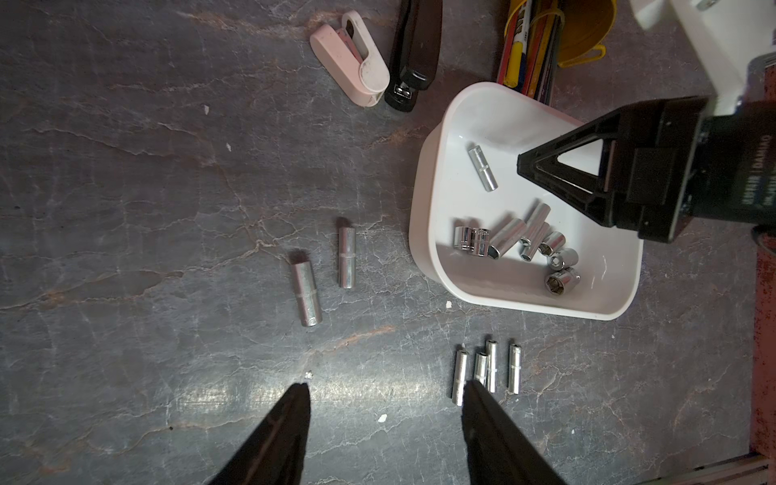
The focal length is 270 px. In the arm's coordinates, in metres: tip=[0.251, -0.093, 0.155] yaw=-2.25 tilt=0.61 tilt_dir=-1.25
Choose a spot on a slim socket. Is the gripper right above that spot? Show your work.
Slim socket: pixel (305, 290)
Going straight down, the gripper lands at: (325, 309)
Error right in the picture ≈ -0.017 m
Error up in the picture ≈ 0.018 m
Picture right, in the arm's axes = (cos(yaw), sin(yaw)) = (cos(-2.25), sin(-2.25)) = (-0.628, -0.778)
Picture up, in the arm's axes = (-sin(yaw), cos(yaw)) = (0.778, -0.628)
Move = error right · picture right + error up · picture up = -0.017 · (-0.628, -0.778) + 0.018 · (0.778, -0.628) = (0.025, 0.002) m
New position = tip + move = (0.251, -0.093) + (0.025, 0.002) = (0.276, -0.091) m
Length of the move = √(0.025² + 0.002²) = 0.025 m
Lined up (within 0.02 m)? 0.025 ≥ 0.02, so no
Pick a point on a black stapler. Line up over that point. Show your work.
Black stapler: pixel (418, 29)
Going straight down, the gripper lands at: (325, 309)
Error right in the picture ≈ 0.068 m
Error up in the picture ≈ 0.215 m
Picture right, in the arm's axes = (cos(yaw), sin(yaw)) = (cos(-2.25), sin(-2.25)) = (-0.628, -0.778)
Picture up, in the arm's axes = (-sin(yaw), cos(yaw)) = (0.778, -0.628)
Move = error right · picture right + error up · picture up = 0.068 · (-0.628, -0.778) + 0.215 · (0.778, -0.628) = (0.125, -0.188) m
New position = tip + move = (0.251, -0.093) + (0.125, -0.188) = (0.376, -0.281) m
Length of the move = √(0.125² + (-0.188)²) = 0.226 m
Lined up before the move (within 0.02 m)? 0.226 ≥ 0.02, so no
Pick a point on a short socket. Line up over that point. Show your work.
Short socket: pixel (561, 281)
Going straight down, the gripper lands at: (325, 309)
Error right in the picture ≈ 0.257 m
Error up in the picture ≈ 0.013 m
Picture right, in the arm's axes = (cos(yaw), sin(yaw)) = (cos(-2.25), sin(-2.25)) = (-0.628, -0.778)
Picture up, in the arm's axes = (-sin(yaw), cos(yaw)) = (0.778, -0.628)
Move = error right · picture right + error up · picture up = 0.257 · (-0.628, -0.778) + 0.013 · (0.778, -0.628) = (-0.151, -0.208) m
New position = tip + move = (0.251, -0.093) + (-0.151, -0.208) = (0.100, -0.301) m
Length of the move = √((-0.151)² + (-0.208)²) = 0.257 m
Lined up before the move (within 0.02 m)? 0.257 ≥ 0.02, so no
